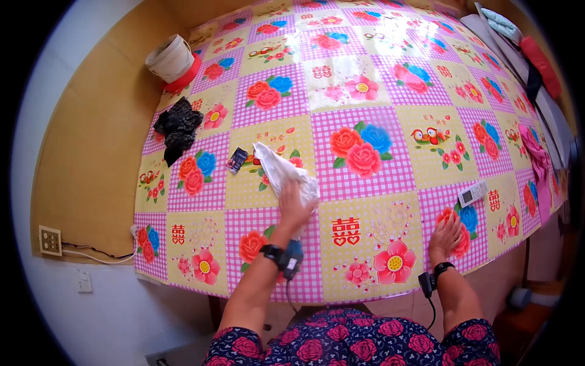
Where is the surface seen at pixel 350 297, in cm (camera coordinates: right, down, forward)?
(15.4, 33.1, 45.2)

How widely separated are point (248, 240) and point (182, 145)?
0.50 meters

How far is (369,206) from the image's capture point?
50.9cm

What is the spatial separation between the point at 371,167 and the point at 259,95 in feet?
1.70

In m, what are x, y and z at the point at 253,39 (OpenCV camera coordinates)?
(-0.260, -0.863, 0.860)

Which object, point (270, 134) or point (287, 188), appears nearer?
point (287, 188)

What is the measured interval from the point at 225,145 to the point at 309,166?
33.3cm

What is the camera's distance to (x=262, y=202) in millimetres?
579

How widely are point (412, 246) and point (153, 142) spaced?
1228mm

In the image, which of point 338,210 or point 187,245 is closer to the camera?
point 338,210

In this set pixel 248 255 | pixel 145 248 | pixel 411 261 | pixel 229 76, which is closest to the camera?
pixel 411 261

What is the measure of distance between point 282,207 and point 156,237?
0.60m

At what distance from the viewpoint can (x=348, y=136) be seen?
573 mm

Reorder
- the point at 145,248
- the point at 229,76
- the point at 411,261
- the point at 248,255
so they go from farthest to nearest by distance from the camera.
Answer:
the point at 229,76, the point at 145,248, the point at 248,255, the point at 411,261

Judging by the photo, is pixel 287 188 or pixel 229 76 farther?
pixel 229 76

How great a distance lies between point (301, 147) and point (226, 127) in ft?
1.09

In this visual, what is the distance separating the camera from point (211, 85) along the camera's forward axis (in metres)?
0.80

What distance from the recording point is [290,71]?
0.71 m

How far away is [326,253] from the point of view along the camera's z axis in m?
0.50

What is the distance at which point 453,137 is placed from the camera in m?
0.49

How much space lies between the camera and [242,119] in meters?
0.68

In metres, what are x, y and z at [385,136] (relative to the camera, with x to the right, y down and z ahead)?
(0.289, -0.151, 0.553)

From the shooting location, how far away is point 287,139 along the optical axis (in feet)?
2.01
